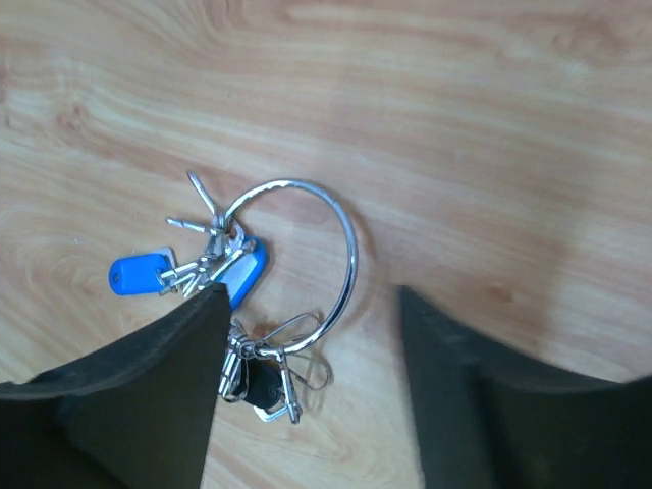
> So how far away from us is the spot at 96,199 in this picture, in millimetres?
272
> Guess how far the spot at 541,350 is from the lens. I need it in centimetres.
16.8
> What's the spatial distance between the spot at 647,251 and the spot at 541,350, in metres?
0.051
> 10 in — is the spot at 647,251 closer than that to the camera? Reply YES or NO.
YES
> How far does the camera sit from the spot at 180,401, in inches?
3.8
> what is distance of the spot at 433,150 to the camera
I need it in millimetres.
185
